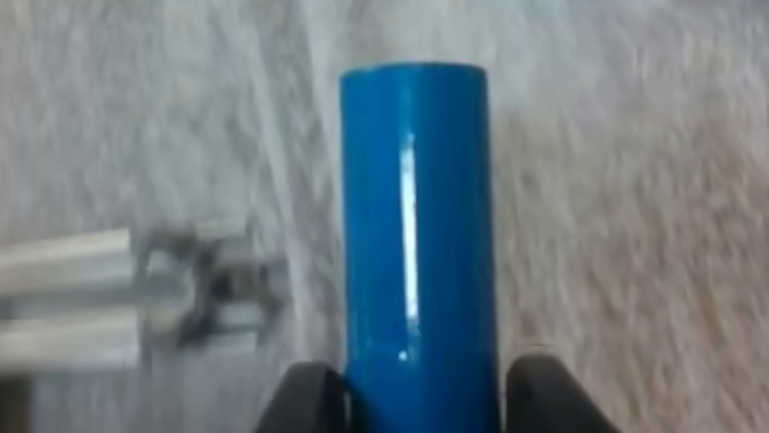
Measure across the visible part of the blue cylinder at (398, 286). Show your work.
Real span ≈ 1.5 cm
Opposite edges: (346, 288), (492, 283)
Apparent span = √((492 - 346)² + (288 - 283)²) = 146 px
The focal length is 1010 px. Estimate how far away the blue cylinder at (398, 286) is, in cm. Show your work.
Depth = focal length · real span / apparent span = 1010 · 1.5 / 146 = 10.4 cm
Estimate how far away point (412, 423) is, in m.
0.098
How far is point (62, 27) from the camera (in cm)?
23.3
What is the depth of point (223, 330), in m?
0.200
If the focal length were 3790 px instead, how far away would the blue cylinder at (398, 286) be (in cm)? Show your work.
Depth = focal length · real span / apparent span = 3790 · 1.5 / 146 = 38.9 cm
